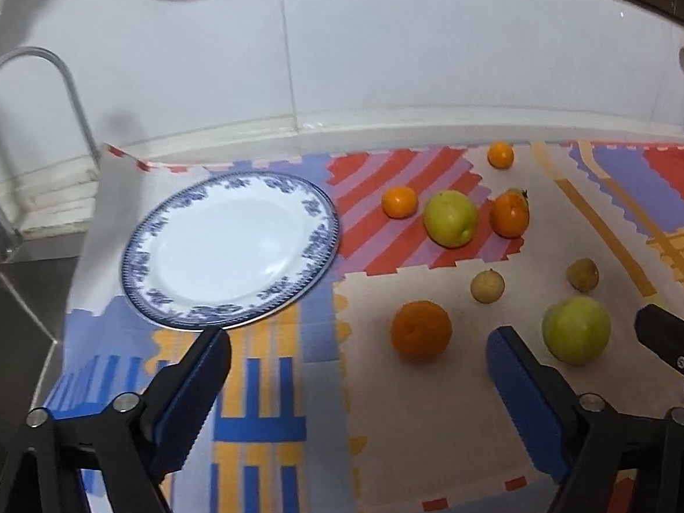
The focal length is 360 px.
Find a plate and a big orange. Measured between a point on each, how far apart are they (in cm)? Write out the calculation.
Plate: at (235, 245), depth ≈ 32.3 cm
Big orange: at (422, 327), depth ≈ 21.7 cm
Difference in the image plane ≈ 16.4 cm
Depth difference = 32.3 − 21.7 = 10.6 cm
Straight-line distance = √(difference in the image plane² + depth difference²) = √(16.4² + 10.6²) = 19.5 cm
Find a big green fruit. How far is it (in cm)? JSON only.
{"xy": [576, 324], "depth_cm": 20.4}
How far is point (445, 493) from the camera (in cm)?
16.0
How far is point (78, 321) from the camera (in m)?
0.27
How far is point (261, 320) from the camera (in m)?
0.26
